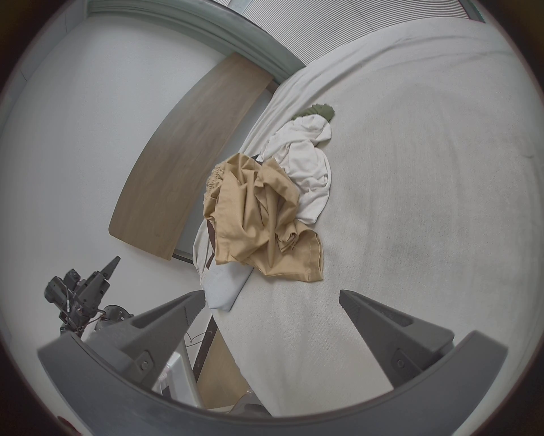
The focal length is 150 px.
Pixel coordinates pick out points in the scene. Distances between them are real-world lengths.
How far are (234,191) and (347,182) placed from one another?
7.33 inches

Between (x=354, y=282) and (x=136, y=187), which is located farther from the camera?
(x=136, y=187)

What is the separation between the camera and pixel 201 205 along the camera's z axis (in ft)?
2.710

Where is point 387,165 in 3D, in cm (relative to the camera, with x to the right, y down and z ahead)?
(15.9, -7.4, 16.3)

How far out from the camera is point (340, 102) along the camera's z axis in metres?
0.284

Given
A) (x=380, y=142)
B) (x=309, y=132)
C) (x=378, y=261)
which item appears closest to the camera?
(x=378, y=261)

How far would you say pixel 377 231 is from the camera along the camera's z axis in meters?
0.149

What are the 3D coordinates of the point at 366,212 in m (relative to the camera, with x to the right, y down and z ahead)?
(0.122, -0.008, 0.168)

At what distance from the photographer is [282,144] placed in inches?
11.94

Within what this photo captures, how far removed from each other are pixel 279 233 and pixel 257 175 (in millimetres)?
105

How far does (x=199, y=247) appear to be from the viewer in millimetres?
625

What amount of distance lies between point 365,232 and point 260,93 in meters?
1.173

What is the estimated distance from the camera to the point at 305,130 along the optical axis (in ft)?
0.968

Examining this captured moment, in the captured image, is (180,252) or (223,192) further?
(180,252)

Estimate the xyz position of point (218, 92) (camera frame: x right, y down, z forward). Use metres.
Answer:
(-0.336, -0.805, 0.728)

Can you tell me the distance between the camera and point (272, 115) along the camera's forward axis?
0.642 meters

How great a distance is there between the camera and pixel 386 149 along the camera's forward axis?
169mm

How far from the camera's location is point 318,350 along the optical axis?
0.135 m

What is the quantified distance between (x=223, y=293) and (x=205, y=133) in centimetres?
83.3

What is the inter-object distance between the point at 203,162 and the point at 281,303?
80.6cm

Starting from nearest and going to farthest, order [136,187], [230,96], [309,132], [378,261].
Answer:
[378,261] < [309,132] < [136,187] < [230,96]

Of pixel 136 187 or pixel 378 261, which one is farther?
pixel 136 187

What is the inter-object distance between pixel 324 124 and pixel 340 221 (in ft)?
0.780
